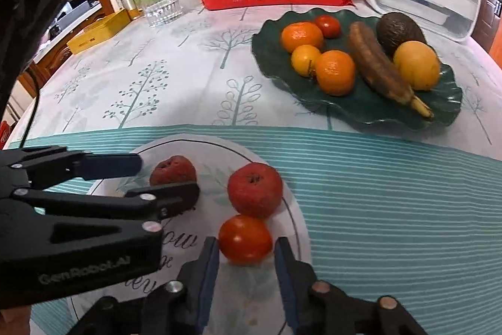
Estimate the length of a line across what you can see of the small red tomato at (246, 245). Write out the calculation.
Physical size ≈ 2.9 cm
Edge pixels: (236, 215), (253, 264)
Apparent size = √((253 - 236)² + (264 - 215)²) = 52 px
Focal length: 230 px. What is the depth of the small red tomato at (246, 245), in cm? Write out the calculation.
Depth = focal length · physical size / apparent size = 230 · 2.9 / 52 = 12.8 cm
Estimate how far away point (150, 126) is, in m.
0.20
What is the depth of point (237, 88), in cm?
21.1
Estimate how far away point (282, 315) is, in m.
0.12
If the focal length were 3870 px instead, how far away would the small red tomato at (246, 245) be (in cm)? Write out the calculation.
Depth = focal length · physical size / apparent size = 3870 · 2.9 / 52 = 215.8 cm
